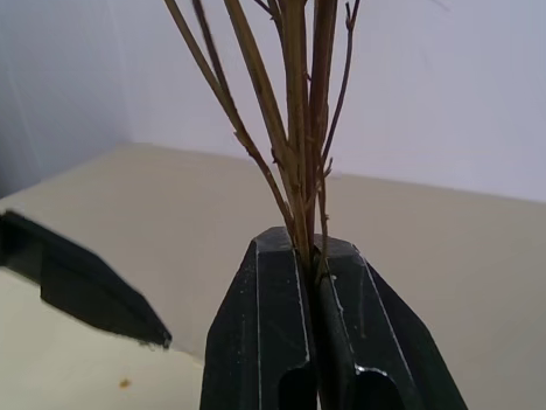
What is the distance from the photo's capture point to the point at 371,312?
67 millimetres

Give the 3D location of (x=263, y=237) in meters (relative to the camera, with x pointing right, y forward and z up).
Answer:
(-0.002, 0.083, -0.006)

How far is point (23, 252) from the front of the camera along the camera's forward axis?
163 millimetres

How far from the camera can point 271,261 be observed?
75 mm

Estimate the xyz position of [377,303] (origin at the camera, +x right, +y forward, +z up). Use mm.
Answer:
(15, 69, -15)

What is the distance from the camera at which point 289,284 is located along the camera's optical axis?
2.76 inches

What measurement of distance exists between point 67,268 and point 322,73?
12.2 centimetres

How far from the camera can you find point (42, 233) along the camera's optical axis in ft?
0.529

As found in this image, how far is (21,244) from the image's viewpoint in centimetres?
16.3

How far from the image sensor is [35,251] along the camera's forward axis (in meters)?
0.161

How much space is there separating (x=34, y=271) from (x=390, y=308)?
5.56 inches

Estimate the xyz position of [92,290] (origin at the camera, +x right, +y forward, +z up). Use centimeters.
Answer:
(-6.2, 15.6, -2.9)

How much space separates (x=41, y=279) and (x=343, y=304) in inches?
5.32

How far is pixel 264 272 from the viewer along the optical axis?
0.239 ft

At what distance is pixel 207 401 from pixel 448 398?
3.1 centimetres

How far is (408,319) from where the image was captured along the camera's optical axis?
67mm
